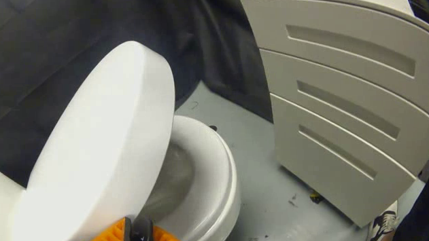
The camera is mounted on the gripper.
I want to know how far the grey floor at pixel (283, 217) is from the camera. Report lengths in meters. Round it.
0.53 meters
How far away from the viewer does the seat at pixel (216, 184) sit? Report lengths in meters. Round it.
0.28 meters
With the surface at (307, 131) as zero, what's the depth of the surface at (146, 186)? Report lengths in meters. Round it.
-0.31 meters
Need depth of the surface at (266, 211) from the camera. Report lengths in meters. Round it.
0.56 meters
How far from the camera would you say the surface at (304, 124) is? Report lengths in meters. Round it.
0.43 meters
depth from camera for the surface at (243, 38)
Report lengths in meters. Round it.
0.94 meters
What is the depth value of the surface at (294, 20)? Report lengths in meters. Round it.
0.28 meters
